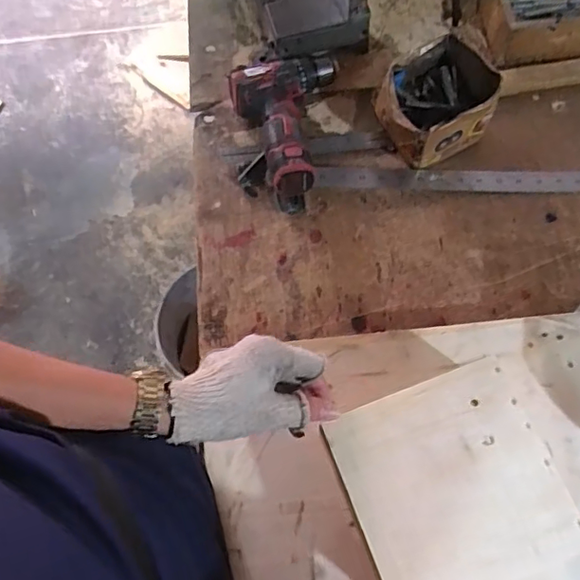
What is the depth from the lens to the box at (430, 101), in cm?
69.3
